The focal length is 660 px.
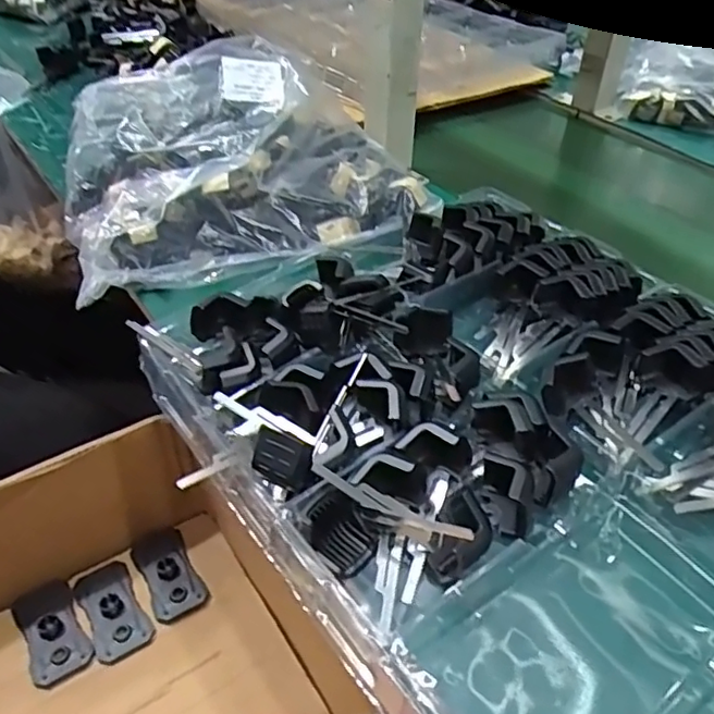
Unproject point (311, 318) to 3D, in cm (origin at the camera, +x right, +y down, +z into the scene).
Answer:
(-3.3, -2.8, 47.3)

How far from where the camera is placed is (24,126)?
2.920 ft

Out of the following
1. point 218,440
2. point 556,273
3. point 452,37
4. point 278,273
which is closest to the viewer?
point 218,440

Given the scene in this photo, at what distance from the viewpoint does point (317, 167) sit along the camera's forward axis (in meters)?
0.65

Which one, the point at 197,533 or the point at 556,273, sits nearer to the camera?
the point at 556,273

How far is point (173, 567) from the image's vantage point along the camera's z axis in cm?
76.0

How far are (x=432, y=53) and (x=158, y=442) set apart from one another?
0.71 metres

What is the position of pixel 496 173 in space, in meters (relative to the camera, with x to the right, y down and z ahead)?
(0.180, -0.236, 0.843)

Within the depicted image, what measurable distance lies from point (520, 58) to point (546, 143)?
16.5 centimetres

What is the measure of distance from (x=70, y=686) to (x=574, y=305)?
24.72 inches

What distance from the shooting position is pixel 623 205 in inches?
32.50

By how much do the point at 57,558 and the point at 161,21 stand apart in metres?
0.80

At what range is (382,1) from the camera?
0.62 metres

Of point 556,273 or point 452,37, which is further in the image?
point 452,37

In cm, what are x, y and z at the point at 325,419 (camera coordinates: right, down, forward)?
(-1.9, 3.8, 40.0)

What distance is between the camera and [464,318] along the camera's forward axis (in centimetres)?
52.8

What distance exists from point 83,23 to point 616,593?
1191 millimetres

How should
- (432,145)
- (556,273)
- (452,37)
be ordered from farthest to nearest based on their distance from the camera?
(452,37) > (432,145) > (556,273)

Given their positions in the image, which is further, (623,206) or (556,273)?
(623,206)

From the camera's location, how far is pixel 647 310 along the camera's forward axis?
0.47 m

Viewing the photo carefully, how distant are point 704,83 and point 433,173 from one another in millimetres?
425

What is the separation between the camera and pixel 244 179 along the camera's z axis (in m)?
0.67

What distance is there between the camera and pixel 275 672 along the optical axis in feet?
2.32
